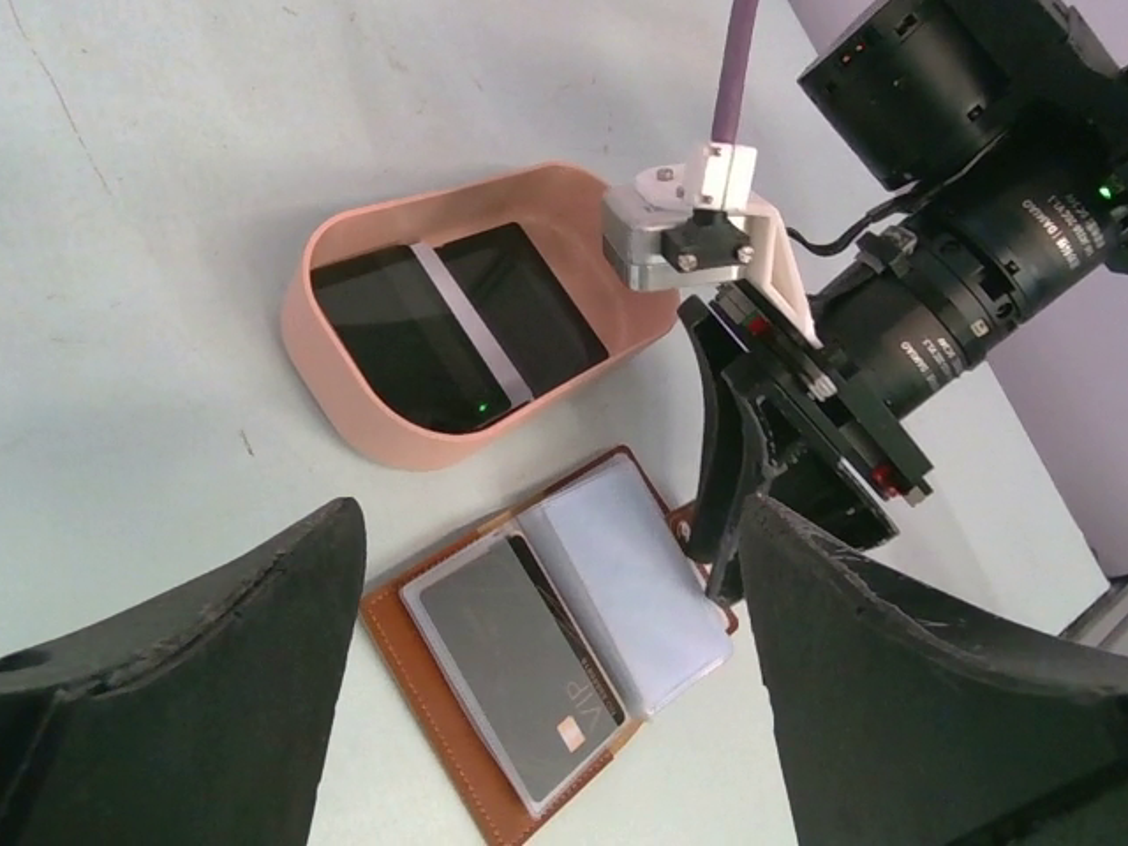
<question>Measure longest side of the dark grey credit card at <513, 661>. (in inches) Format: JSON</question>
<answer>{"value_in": 3.4}</answer>
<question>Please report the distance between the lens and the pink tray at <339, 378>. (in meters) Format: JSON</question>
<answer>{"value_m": 0.268}</answer>
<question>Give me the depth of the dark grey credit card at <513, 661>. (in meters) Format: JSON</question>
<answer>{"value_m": 0.282}</answer>
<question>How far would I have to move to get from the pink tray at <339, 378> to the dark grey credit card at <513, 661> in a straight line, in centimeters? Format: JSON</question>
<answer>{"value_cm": 12.2}</answer>
